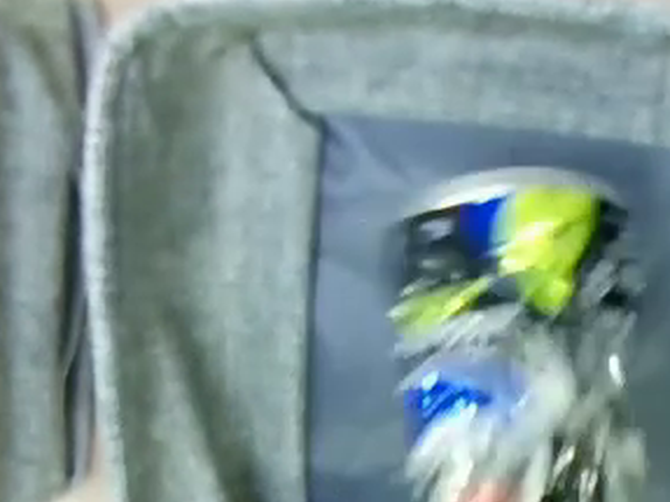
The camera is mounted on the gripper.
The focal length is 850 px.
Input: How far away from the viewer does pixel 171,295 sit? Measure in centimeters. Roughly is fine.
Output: 29 centimeters
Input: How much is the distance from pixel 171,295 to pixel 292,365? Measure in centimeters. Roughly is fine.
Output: 5 centimeters
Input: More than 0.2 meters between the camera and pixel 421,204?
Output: Yes
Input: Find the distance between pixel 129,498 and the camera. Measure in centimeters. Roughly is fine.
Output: 26 centimeters
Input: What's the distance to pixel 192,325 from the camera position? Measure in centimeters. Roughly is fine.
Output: 30 centimeters
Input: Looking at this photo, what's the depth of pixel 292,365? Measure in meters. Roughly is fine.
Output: 0.31 meters
